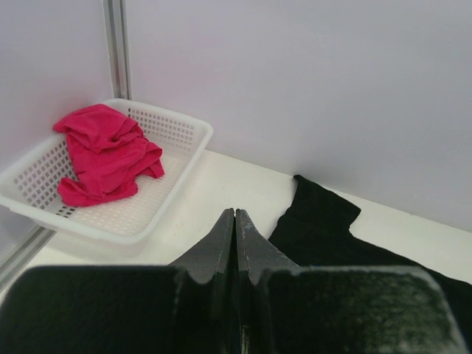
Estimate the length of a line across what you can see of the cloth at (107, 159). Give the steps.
Physical size ≈ 20.1 cm
Opposite edges: (95, 104), (116, 200)
Size in pixels = √((116 - 95)² + (200 - 104)²) = 98 px
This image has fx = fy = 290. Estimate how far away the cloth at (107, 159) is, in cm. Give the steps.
Depth = focal length · physical size / size in pixels = 290 · 20.1 / 98 = 59.5 cm
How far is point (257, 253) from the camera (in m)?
0.087
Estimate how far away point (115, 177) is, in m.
0.545
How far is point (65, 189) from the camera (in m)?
0.527
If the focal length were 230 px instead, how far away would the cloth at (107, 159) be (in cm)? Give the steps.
Depth = focal length · physical size / size in pixels = 230 · 20.1 / 98 = 47.2 cm
